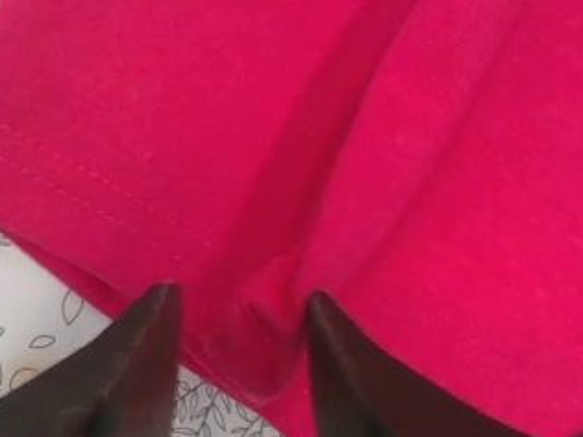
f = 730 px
camera to the spot at pixel x=237, y=217 distance pls
Options: 46 mm | 89 mm | 171 mm
171 mm
What's the camera depth reading for the spot at pixel x=376, y=199?
Options: 89 mm | 165 mm | 26 mm | 48 mm
165 mm
Give an estimate of the distance between the spot at pixel x=272, y=347 and the spot at pixel x=93, y=165.
Options: 37 mm | 94 mm | 59 mm | 149 mm
59 mm
What's the range from the camera to the spot at pixel x=93, y=165?
Options: 167 mm | 721 mm | 347 mm
167 mm
The spot at pixel x=272, y=347 — depth?
Options: 107 mm | 68 mm | 262 mm | 167 mm
167 mm
Tell me: the spot at pixel x=213, y=106 or the spot at pixel x=446, y=406, which is nearer the camera?
Options: the spot at pixel x=213, y=106 | the spot at pixel x=446, y=406
the spot at pixel x=446, y=406
